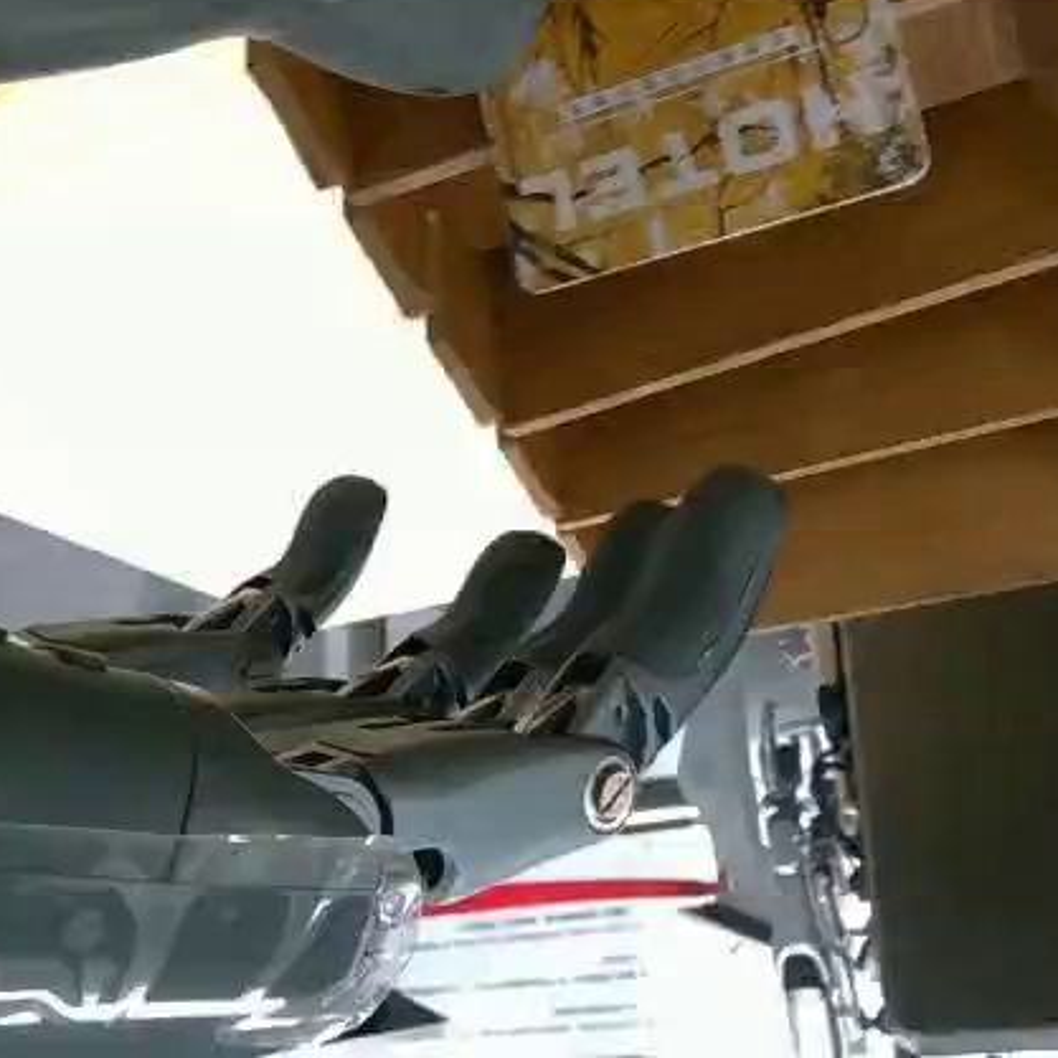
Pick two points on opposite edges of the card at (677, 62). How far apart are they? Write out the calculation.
True size ≈ 5.4 cm
Opposite edges: (486, 119), (880, 3)
Size in pixels = √((880 - 486)² + (119 - 3)²) = 411 px
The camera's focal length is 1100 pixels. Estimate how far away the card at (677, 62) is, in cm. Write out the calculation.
Depth = focal length · true size / size in pixels = 1100 · 5.4 / 411 = 14.5 cm
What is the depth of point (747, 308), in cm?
18.2
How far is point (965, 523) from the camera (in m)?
0.21
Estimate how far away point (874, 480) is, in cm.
21.7
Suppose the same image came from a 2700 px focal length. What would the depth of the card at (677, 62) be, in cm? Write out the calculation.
Depth = focal length · true size / size in pixels = 2700 · 5.4 / 411 = 35.5 cm
